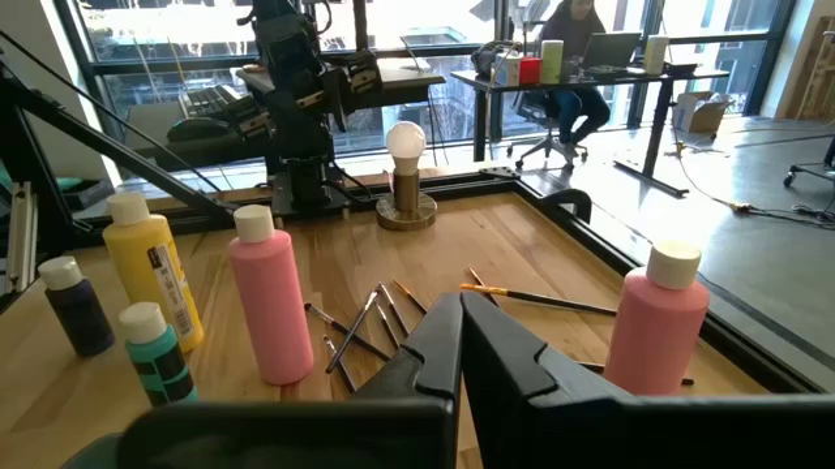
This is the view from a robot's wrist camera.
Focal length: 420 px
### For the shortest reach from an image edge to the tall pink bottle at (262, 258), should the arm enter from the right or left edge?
left

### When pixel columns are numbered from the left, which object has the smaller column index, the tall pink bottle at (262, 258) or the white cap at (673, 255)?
the tall pink bottle

